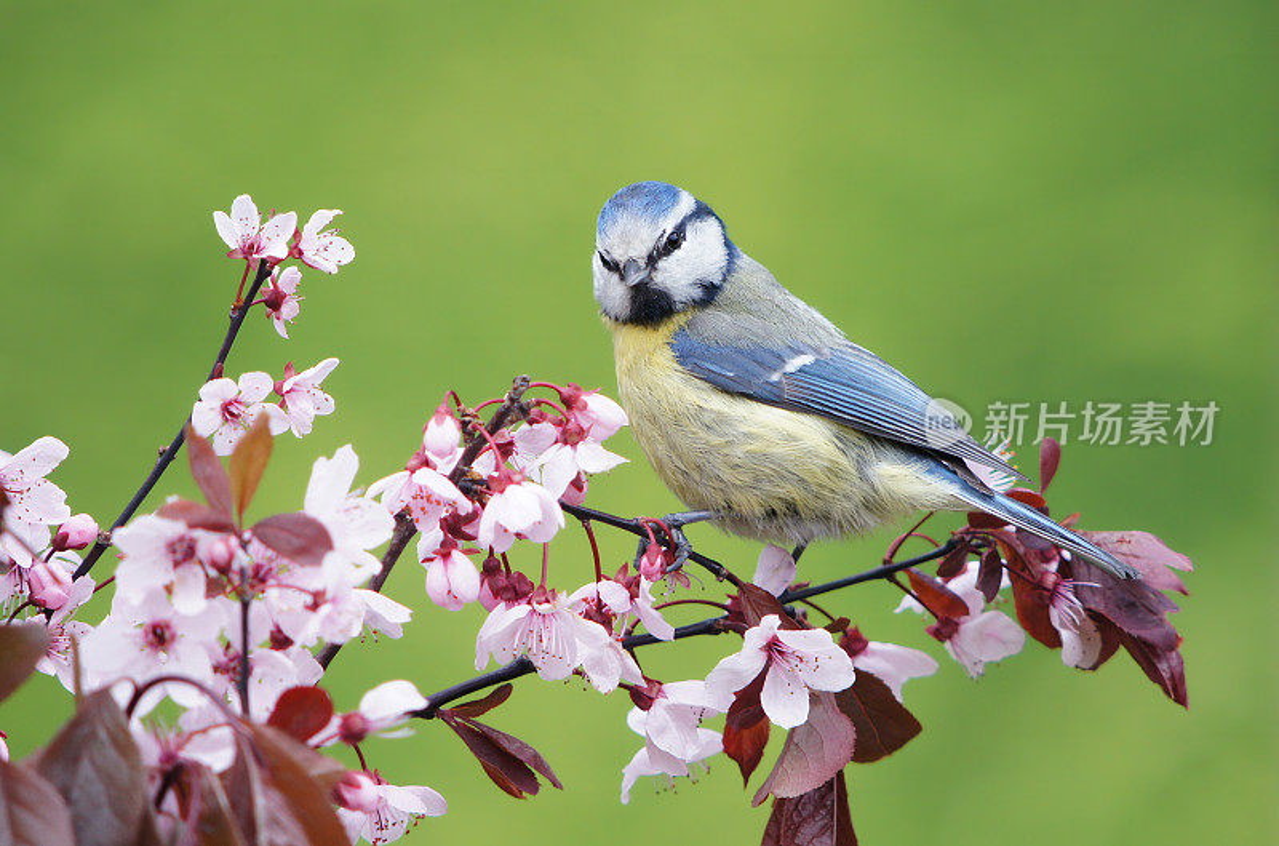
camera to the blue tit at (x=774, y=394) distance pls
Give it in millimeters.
Maybe 339 mm.
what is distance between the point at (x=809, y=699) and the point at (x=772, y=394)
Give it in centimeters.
I'd say 9.9 cm.
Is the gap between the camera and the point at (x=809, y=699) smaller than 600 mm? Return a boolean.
True
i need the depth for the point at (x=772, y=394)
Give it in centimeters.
34.0 cm, roughly.
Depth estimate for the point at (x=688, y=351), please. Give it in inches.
13.7 in or so.
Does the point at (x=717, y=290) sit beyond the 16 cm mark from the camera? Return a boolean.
True
